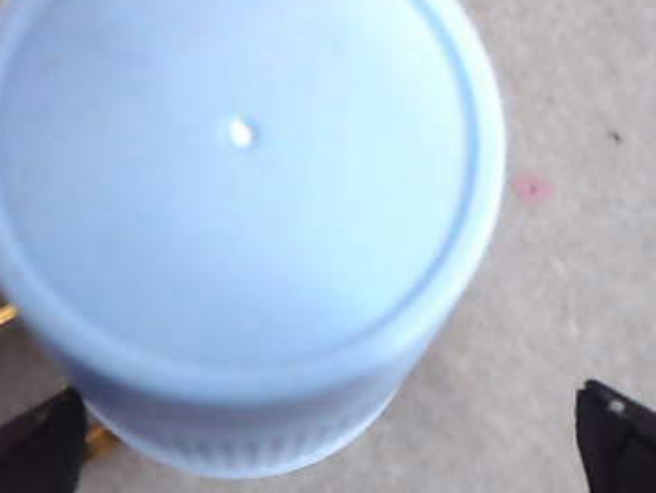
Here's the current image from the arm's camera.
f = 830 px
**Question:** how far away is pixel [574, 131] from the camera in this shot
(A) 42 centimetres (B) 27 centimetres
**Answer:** B

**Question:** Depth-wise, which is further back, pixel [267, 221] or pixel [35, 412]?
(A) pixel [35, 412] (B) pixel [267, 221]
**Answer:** A

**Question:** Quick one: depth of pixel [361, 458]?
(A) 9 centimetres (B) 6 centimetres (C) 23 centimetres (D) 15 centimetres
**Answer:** C

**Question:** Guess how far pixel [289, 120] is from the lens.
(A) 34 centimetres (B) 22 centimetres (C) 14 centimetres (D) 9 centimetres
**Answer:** D

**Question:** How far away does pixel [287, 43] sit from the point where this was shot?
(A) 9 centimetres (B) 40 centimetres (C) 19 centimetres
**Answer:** A

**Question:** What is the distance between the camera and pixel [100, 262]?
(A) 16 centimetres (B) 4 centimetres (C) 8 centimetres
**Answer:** C

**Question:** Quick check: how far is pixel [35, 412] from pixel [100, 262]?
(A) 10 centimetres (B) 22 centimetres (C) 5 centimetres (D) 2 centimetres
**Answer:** C

